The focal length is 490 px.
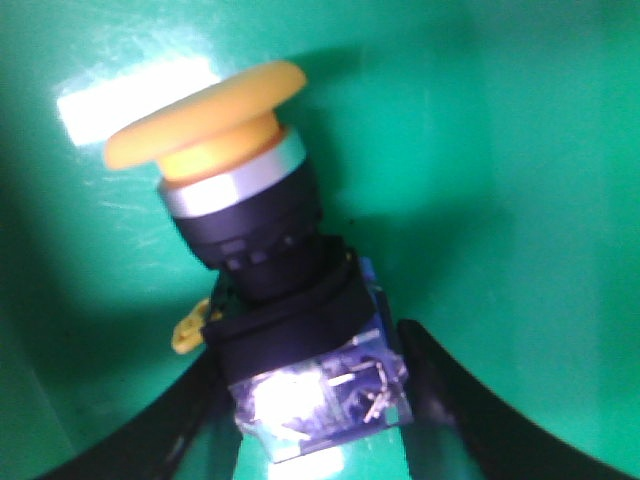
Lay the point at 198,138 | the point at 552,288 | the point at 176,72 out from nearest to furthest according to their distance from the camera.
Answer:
the point at 198,138, the point at 176,72, the point at 552,288

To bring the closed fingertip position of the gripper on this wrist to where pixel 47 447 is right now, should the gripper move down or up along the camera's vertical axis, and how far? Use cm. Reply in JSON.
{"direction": "down", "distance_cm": 2.9}

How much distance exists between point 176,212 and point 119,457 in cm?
4.1

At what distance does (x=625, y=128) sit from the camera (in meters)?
0.120

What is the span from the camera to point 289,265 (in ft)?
0.302

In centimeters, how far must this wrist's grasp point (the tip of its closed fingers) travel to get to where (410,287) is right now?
3.1

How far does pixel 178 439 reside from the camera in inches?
2.81

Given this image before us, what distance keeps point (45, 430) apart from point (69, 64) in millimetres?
99

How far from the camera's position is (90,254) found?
126mm

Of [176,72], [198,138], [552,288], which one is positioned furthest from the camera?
[552,288]

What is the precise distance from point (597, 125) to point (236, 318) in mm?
97

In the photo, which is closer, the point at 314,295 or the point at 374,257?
the point at 314,295

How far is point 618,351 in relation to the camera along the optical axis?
139mm

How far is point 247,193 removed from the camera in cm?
8.6

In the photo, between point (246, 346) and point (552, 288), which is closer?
point (246, 346)

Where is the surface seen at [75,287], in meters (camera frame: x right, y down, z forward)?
(-0.062, 0.015, 0.128)

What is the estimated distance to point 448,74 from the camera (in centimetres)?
11.5

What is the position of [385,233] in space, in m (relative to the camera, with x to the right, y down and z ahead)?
(0.018, 0.001, 0.127)

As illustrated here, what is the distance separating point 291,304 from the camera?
90 millimetres

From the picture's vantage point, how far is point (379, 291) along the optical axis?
0.102m

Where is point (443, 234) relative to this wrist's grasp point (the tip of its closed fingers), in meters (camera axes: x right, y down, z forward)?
(0.030, -0.030, 0.011)

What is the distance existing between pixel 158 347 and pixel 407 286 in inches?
2.73

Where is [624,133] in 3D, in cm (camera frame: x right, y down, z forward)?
(7.5, -2.3, 12.1)

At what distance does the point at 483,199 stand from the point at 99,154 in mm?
94

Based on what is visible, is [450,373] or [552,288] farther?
[552,288]

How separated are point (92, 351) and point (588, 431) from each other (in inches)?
5.70

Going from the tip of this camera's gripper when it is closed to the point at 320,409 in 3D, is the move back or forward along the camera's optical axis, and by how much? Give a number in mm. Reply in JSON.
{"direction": "back", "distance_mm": 22}
